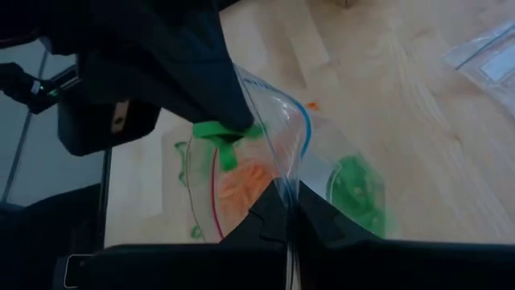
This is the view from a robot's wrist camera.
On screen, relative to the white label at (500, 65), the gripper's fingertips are lower.
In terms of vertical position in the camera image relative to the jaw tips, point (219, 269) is further down.
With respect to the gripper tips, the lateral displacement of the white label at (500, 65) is 24cm to the right.
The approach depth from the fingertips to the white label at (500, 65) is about 19cm.
